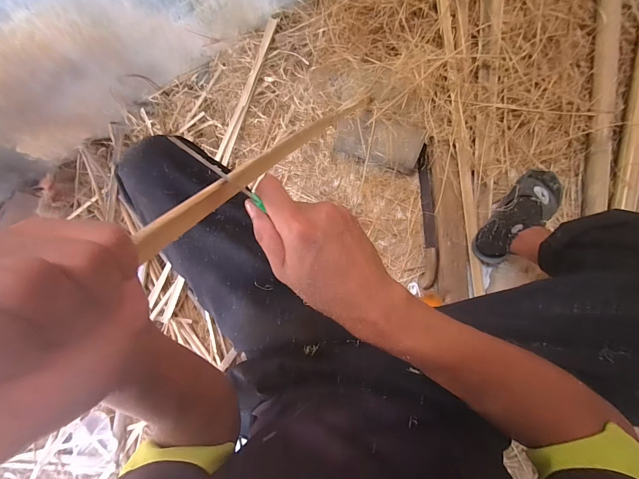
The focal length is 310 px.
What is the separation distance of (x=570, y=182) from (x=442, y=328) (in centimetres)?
70.9

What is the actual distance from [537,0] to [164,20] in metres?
0.87

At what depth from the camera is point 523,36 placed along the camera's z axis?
72.6 centimetres

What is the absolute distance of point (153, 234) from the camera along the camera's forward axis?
0.539 ft

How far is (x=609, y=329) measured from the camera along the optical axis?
314mm

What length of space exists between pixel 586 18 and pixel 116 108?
1182mm

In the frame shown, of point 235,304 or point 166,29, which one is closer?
point 235,304

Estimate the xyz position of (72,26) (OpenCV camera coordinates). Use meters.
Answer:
(-0.500, -0.432, 0.626)

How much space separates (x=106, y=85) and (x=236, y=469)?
35.38 inches

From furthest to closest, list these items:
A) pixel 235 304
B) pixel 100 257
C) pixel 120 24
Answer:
pixel 120 24 → pixel 235 304 → pixel 100 257

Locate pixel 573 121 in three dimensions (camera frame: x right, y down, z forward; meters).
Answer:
(0.579, -0.270, 0.704)

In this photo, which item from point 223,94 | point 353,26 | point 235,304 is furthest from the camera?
point 223,94

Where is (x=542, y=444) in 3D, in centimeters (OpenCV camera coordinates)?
(16.8, 15.5, 23.3)

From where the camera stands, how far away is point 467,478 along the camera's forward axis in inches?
9.59

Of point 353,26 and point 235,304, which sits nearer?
point 235,304

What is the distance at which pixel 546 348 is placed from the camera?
33.6 cm

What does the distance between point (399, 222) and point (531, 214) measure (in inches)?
10.66

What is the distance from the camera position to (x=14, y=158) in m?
0.89

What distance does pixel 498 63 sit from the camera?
0.73 m

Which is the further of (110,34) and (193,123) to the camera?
(193,123)

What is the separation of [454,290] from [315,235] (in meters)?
0.57

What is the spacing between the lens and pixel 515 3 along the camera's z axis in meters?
0.73

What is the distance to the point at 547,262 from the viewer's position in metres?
0.49
